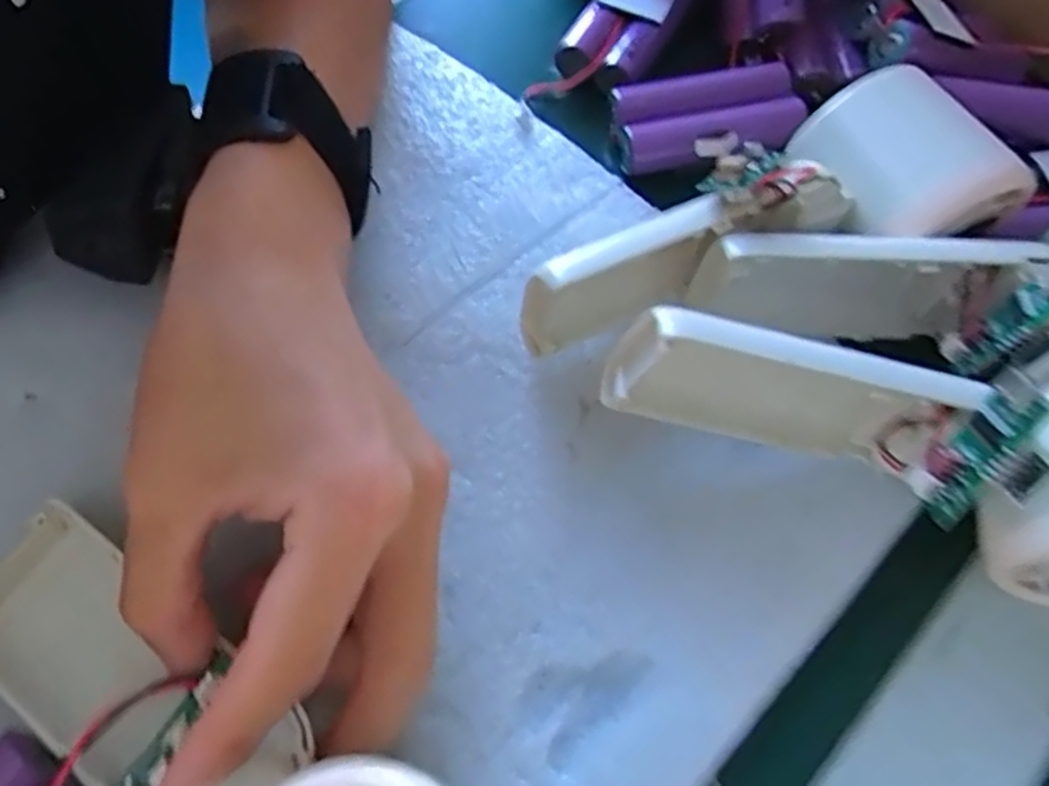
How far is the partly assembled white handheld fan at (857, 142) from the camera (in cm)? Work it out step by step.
Endpoints: (521, 316), (1029, 167)
True size ≈ 16.6 cm
Size in the image = √((1029 − 521)² + (316 − 167)²) = 529 px
Focal length ≈ 800 px
Distance = focal length × true size / size in the image = 800 × 16.6 / 529 = 25.1 cm
